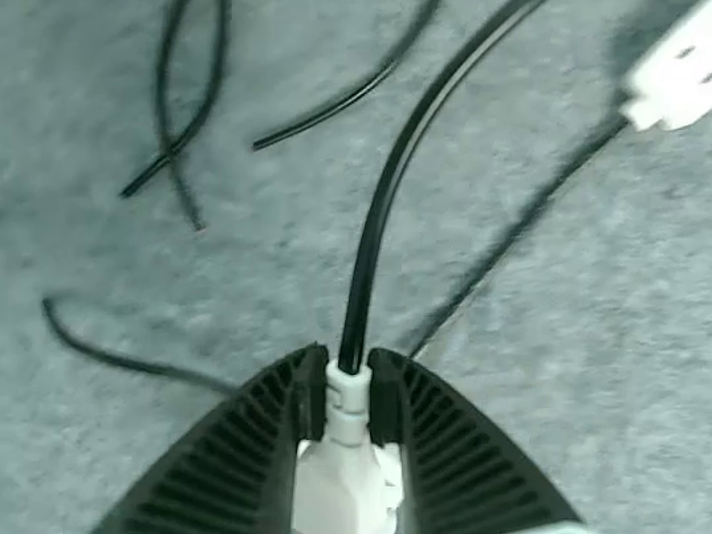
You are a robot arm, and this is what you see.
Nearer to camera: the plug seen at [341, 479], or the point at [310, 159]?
plug seen at [341, 479]
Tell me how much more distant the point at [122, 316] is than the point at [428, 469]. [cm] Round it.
17
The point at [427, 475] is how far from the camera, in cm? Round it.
9
